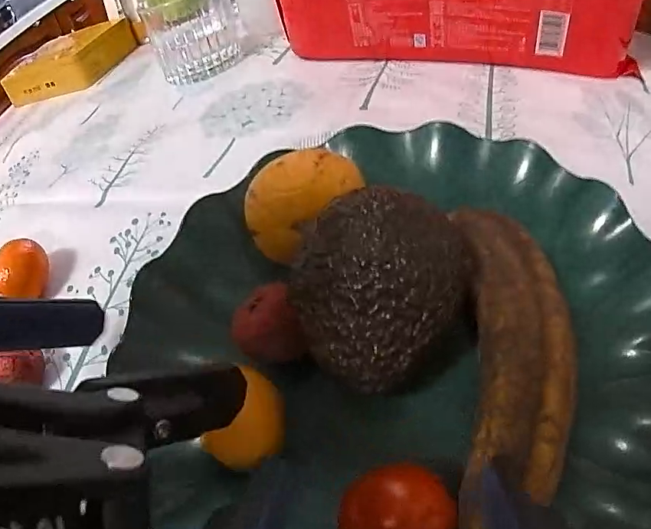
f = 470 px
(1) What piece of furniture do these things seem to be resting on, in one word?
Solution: Table
(2) Tell me how far into the scene the spot at (290,100) sits, measured from the camera. Round it. Say it as you would aloud.
Solution: Thirteen inches
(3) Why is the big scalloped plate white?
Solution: It isn't white; it's dark green.
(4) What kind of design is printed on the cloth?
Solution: The pale cloth is printed with grey-green trees and branching plants.
(5) what's the real distance the spot at (48,93) to the tomato located at (397,513)
Round it. Say it as you would aloud.
Solution: Twenty-four inches
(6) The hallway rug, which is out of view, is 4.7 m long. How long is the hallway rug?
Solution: The hallway rug is 4.7 m long.
(7) Which one is closer up, the spot at (48,93) or the tomato located at (397,513)?
Solution: The tomato located at (397,513)
